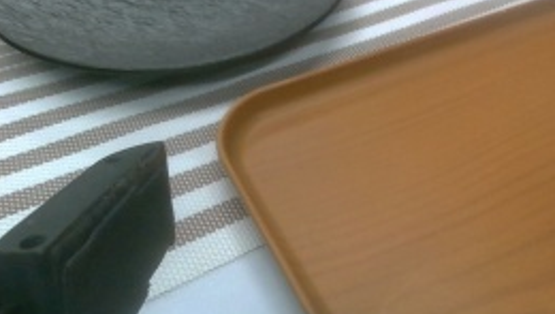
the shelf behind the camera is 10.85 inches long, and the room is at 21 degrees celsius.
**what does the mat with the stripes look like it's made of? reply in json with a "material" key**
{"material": "woven fabric or woven plastic"}

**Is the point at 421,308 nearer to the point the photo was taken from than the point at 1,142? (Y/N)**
Y

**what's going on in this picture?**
a close-up of a table setting with a wood-look tray and a dark round dish on a striped mat, and a black gripper finger poking in from the left.

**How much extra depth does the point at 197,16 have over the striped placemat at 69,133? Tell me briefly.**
The point at 197,16 sits 50mm further back.

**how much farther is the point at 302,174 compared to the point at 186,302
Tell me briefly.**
About 31mm further away.

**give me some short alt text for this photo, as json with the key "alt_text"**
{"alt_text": "a brown wood-grain tray and a dark round dish on a striped placemat, with a black gripper finger at the lower left"}

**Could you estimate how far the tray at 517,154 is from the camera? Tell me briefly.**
Around 200mm.

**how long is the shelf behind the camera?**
the shelf is 10.85 inches long.

